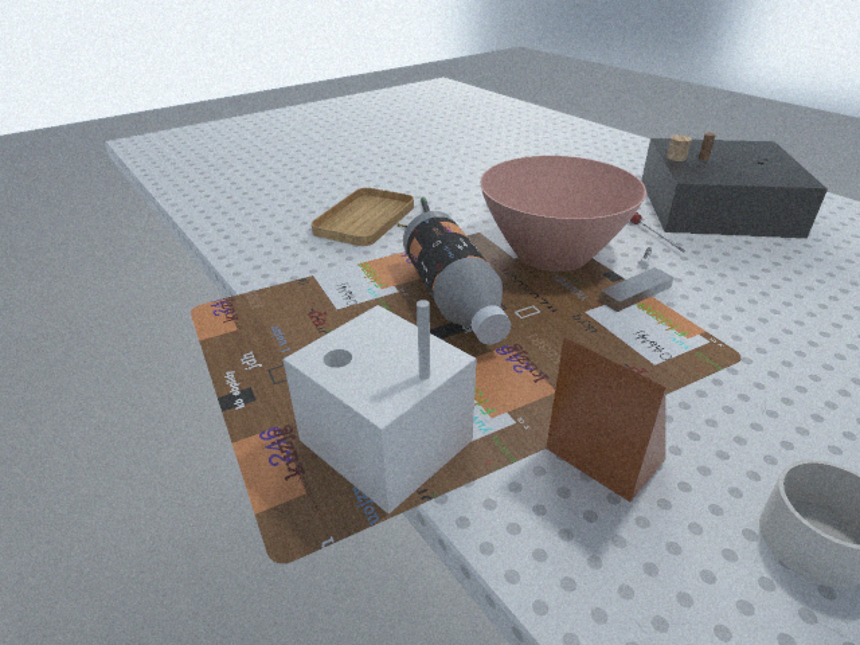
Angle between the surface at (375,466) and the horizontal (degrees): 90
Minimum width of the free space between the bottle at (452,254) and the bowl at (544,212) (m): 0.035
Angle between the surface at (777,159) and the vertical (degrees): 90
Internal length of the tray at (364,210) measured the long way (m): 0.125
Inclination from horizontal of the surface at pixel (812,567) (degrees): 88
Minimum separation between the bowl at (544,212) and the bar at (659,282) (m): 0.040
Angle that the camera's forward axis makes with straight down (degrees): 54
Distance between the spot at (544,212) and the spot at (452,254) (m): 0.200
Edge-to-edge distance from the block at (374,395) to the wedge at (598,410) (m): 0.052
